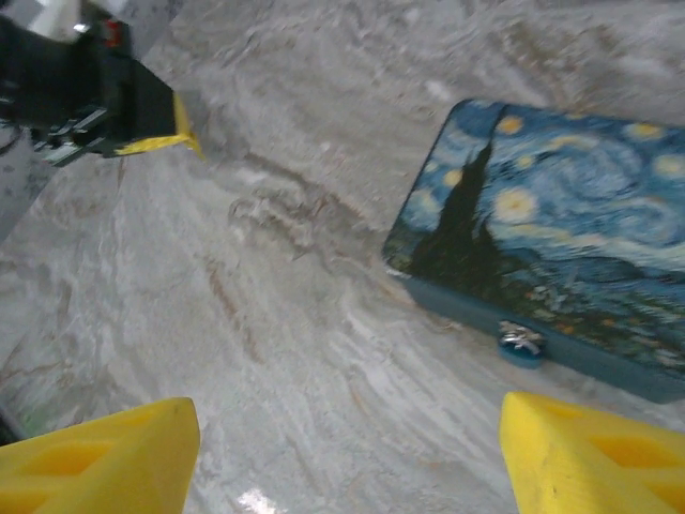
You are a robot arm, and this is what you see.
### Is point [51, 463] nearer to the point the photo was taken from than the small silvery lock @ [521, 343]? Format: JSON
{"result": true}

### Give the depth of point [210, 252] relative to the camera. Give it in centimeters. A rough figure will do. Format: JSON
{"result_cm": 39}

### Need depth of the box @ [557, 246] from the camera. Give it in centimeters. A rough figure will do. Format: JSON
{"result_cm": 21}

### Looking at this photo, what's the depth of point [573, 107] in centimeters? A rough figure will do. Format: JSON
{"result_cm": 33}

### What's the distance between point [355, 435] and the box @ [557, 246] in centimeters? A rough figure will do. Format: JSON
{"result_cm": 18}

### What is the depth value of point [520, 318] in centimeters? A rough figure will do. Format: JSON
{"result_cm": 21}

